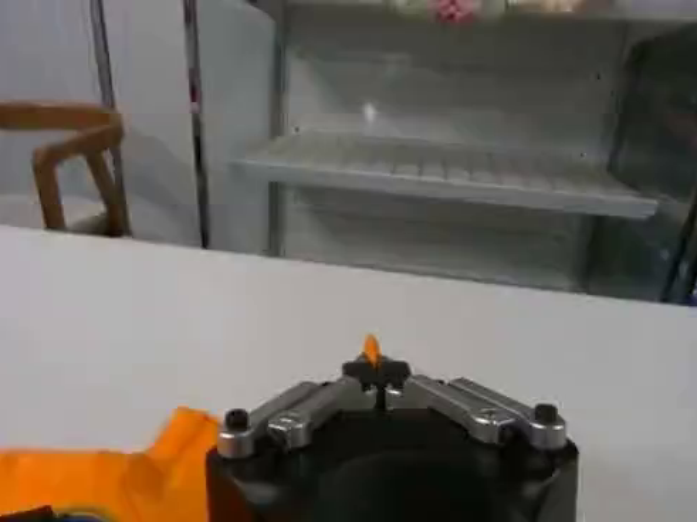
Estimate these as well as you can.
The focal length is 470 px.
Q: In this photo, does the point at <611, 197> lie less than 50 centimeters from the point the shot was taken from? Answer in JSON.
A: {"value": false}
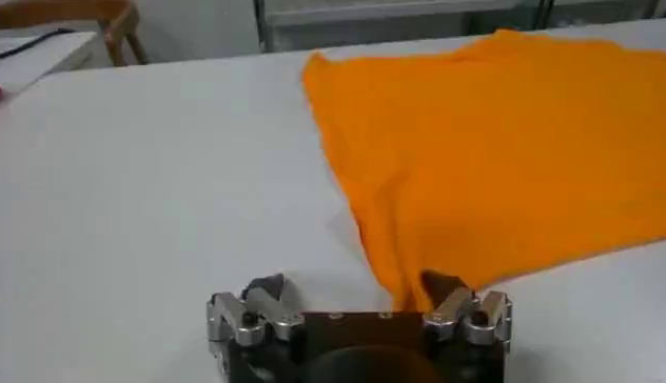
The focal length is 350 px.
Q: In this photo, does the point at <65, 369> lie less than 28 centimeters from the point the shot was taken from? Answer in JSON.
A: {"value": true}
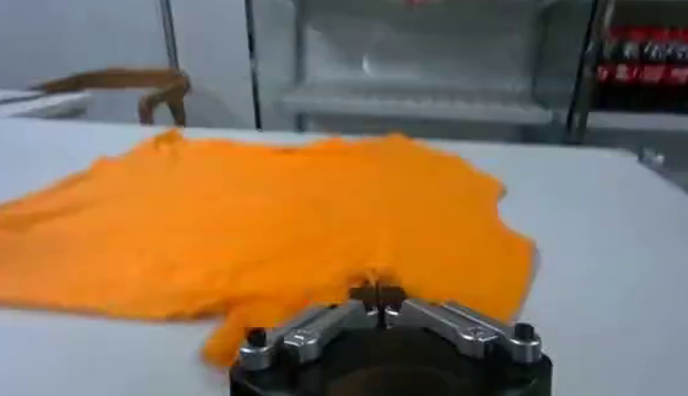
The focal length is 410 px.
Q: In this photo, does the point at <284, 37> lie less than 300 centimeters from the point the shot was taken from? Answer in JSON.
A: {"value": true}
